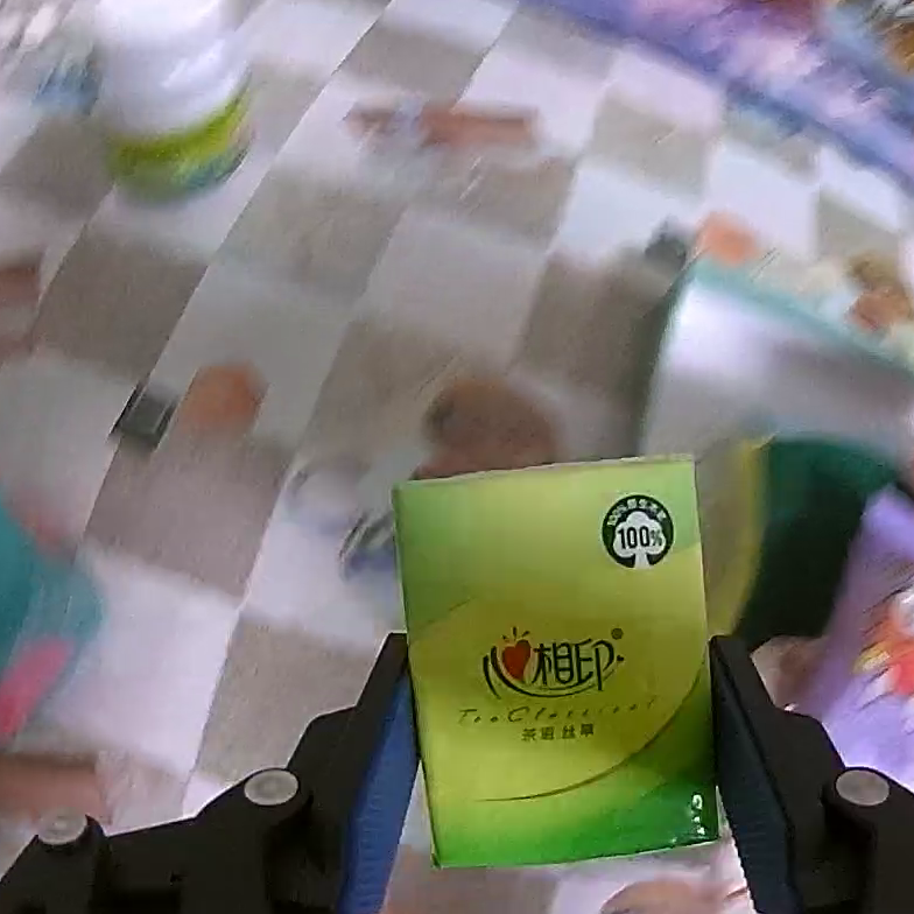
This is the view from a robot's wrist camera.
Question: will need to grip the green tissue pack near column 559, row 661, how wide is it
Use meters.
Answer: 0.045m.

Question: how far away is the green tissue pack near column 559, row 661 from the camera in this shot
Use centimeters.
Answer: 10.3cm.

